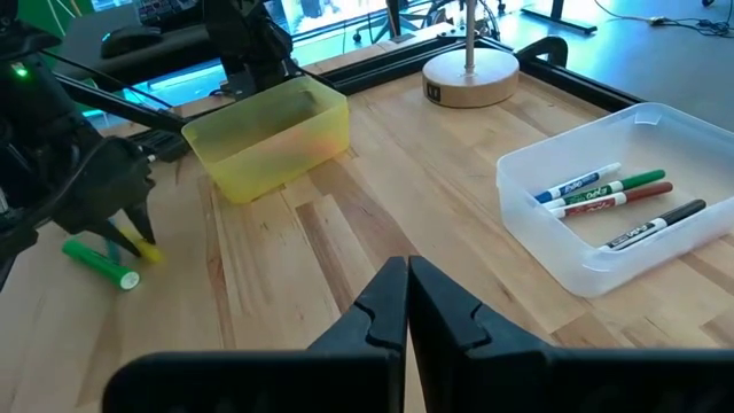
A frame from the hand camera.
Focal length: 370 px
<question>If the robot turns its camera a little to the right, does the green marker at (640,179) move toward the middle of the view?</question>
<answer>yes</answer>
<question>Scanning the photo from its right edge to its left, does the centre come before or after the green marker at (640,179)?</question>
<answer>after</answer>
